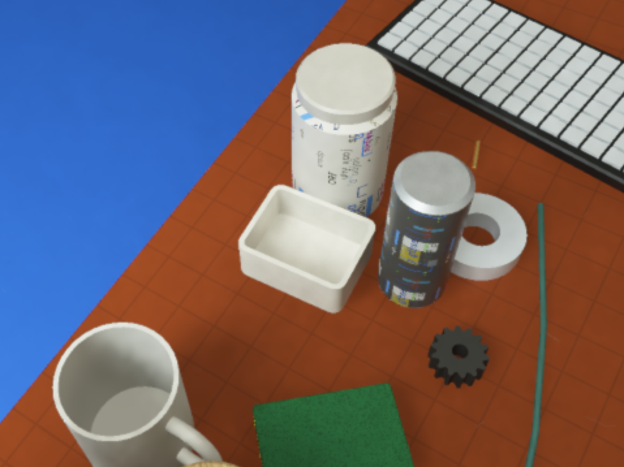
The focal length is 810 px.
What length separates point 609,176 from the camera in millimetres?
703

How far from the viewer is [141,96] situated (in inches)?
77.75

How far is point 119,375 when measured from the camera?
57.2cm

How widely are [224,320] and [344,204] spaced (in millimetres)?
133

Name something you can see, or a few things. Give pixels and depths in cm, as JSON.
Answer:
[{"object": "gear", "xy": [463, 349], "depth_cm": 61.1}, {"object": "tray", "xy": [308, 247], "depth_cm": 66.8}, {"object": "sponge", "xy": [332, 445], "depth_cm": 54.9}]

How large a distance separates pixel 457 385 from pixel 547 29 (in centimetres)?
37.7

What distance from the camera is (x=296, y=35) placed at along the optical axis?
2.098m

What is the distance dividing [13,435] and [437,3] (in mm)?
560

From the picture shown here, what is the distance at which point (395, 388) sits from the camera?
1.988ft

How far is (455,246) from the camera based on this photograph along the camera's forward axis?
582mm

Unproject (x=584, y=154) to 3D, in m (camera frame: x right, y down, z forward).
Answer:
(0.228, -0.067, 0.713)

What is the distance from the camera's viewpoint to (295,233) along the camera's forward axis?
2.218ft

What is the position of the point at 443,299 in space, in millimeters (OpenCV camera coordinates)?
(101, 52, 648)

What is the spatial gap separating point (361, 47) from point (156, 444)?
31.8 cm

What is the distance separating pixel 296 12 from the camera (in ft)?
7.047
